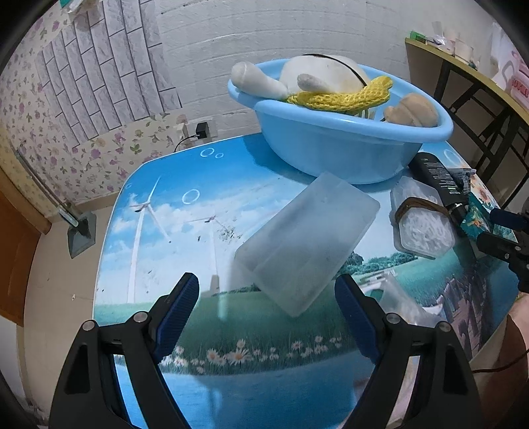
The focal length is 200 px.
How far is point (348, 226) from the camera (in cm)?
16.8
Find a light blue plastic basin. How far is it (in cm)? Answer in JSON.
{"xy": [360, 151], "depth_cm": 14.2}
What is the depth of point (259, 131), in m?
0.778
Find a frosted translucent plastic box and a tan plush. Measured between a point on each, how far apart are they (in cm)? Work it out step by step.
Frosted translucent plastic box: at (298, 250), depth ≈ 16.2 cm
Tan plush: at (414, 111), depth ≈ 13.6 cm
Offset across the image ≈ 17.7 cm
Depth offset = 16.2 − 13.6 = 2.6 cm
Straight-line distance = √(offset across the image² + depth offset²) = √(17.7² + 2.6²) = 17.9 cm
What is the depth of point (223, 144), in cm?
26.7
